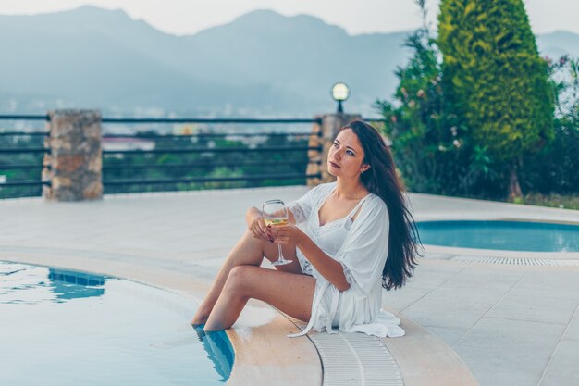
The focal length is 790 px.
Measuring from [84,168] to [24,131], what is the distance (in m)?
0.82

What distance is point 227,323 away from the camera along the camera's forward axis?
3.60m

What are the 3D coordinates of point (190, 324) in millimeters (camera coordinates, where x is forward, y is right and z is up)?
(3855, -479, -638)

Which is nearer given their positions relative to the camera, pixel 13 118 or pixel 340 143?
pixel 340 143

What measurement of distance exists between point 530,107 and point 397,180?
6.97 m

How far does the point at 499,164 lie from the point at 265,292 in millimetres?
7475

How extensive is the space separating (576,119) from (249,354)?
8.56 m

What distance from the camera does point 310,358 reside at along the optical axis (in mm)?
3139

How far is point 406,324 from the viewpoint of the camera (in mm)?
3719

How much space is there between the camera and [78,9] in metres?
49.7

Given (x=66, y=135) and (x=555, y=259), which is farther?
(x=66, y=135)

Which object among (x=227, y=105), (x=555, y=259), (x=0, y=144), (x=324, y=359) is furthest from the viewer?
(x=227, y=105)

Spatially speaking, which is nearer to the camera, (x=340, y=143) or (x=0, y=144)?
(x=340, y=143)

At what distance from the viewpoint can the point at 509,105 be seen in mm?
10039

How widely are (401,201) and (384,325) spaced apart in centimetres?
56

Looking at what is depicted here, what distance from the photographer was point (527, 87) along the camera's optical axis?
10.0 m

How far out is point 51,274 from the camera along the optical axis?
5.16m

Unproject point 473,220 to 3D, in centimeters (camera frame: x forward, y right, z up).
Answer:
(816, 189, -29)

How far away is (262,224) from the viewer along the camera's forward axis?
333 cm

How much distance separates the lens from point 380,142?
3.56 m

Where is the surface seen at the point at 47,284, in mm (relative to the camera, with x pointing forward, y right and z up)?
(4930, -1503, -569)

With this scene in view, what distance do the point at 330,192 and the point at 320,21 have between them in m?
52.8

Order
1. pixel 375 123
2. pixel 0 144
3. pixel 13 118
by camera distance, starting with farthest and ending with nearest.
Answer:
pixel 0 144 → pixel 375 123 → pixel 13 118
